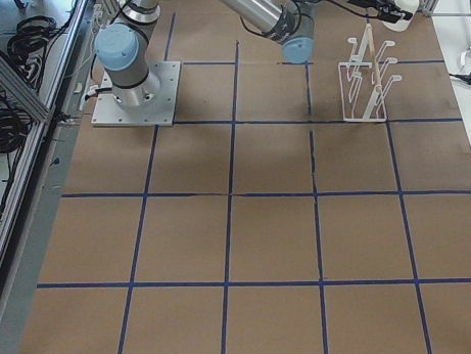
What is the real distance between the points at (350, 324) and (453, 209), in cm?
41.9
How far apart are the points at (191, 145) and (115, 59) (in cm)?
31.9
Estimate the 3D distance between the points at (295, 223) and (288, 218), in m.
0.024
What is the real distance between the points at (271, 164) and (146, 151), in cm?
37.5
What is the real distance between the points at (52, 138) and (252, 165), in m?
1.504
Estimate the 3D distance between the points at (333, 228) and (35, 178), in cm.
167.9
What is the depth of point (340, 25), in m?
1.387
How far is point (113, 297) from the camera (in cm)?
93.2
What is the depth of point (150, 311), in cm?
91.4
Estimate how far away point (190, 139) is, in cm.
115.1
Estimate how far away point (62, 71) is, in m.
2.158
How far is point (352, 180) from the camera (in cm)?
107.8
